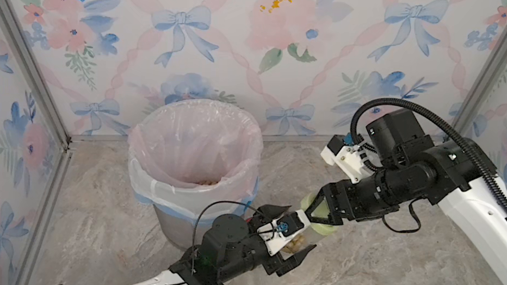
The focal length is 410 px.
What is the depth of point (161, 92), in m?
1.14
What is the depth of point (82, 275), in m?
0.96
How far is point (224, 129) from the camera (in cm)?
91.8
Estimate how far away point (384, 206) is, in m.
0.62
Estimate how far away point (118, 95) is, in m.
1.15
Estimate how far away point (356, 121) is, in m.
0.64
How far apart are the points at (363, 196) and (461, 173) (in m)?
0.16
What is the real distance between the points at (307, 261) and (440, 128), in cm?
54.4
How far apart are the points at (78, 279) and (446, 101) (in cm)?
110.1
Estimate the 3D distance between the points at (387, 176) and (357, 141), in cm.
8.6
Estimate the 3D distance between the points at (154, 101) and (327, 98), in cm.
49.4
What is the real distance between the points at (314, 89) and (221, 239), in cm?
67.2
